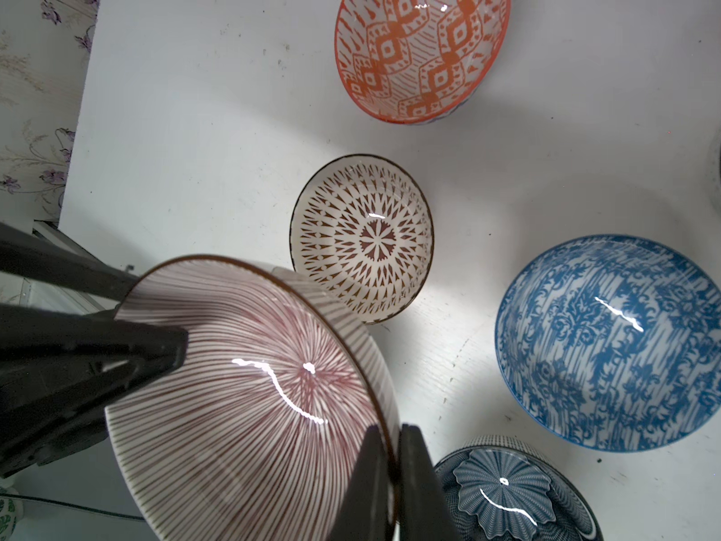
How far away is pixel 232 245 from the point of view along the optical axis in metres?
0.342

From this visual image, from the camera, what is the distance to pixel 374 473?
0.072 m

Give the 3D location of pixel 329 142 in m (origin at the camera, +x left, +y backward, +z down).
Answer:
(0.028, -0.287, -0.112)

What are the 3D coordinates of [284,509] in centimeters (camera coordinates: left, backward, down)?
(3.0, -12.5, 8.9)

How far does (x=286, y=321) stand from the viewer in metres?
0.135

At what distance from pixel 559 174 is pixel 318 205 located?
0.183 m

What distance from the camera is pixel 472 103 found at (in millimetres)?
234

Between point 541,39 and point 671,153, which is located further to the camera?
point 541,39

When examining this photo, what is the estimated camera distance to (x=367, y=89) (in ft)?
0.758

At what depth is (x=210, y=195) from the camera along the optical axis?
0.350 meters

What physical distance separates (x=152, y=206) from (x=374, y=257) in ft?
0.975

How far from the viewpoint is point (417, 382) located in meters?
0.266

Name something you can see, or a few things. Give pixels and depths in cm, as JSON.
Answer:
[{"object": "pink-lined bowl", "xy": [243, 412], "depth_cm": 14.2}]

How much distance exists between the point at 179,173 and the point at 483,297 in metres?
0.356

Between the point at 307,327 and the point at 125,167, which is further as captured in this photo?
the point at 125,167

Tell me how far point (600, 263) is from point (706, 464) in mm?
150

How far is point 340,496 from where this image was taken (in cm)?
12.0

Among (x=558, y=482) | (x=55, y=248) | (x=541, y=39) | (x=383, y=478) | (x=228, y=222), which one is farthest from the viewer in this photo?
(x=228, y=222)
